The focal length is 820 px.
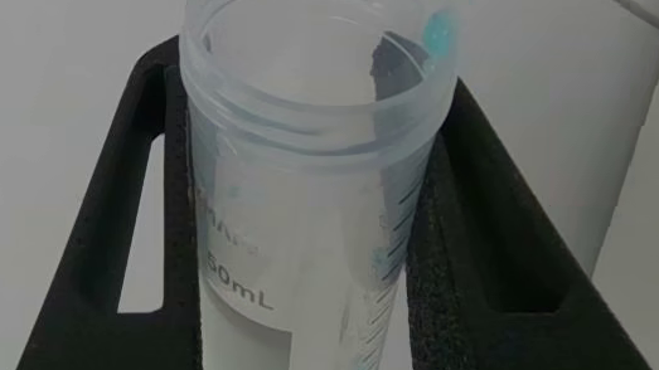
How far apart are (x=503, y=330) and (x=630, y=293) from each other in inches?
14.50

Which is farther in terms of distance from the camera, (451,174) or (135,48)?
(135,48)

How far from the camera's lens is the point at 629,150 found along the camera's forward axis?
1.503 feet

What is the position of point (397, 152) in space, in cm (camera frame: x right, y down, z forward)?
(0.8, -0.4, 10.0)

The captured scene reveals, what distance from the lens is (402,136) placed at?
99 mm

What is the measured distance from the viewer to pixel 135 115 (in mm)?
109

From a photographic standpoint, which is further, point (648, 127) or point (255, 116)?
point (648, 127)

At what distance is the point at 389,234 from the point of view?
110 mm

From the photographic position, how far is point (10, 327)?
1.075 ft

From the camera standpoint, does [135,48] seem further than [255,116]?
Yes

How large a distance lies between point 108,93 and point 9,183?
5.7cm

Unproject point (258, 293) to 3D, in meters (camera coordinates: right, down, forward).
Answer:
(-0.010, 0.015, 0.113)

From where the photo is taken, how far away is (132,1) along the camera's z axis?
1.142 feet

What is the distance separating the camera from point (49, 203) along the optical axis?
33.4cm

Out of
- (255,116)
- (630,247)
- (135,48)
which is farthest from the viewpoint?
(630,247)

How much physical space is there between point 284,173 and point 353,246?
1.6 cm

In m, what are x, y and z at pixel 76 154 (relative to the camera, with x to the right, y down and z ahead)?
(-0.109, -0.013, 0.339)

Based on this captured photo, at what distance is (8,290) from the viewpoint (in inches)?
12.90

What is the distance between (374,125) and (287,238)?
1.9 centimetres

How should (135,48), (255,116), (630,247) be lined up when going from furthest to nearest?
1. (630,247)
2. (135,48)
3. (255,116)

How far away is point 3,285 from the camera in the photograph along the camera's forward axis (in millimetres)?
327

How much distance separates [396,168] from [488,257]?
15mm

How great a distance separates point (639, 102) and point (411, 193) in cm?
38.9
